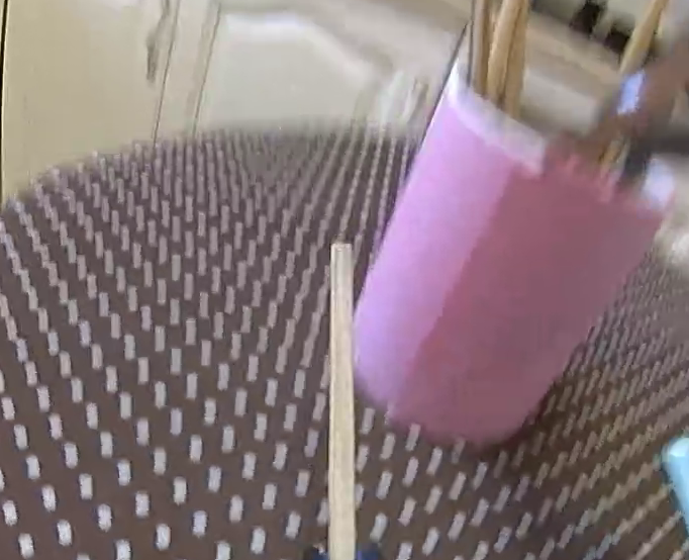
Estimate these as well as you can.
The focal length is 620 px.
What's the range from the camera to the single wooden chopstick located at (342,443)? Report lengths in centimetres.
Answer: Its depth is about 13.5 centimetres.
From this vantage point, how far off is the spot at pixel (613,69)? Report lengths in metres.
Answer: The spot at pixel (613,69) sits about 0.606 metres away.
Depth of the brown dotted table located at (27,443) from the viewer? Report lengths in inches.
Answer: Depth: 6.2 inches.
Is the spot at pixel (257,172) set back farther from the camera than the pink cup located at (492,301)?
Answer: Yep.
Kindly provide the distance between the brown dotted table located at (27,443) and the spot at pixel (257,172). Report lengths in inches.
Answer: Close to 7.9 inches.
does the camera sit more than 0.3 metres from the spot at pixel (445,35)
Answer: Yep.
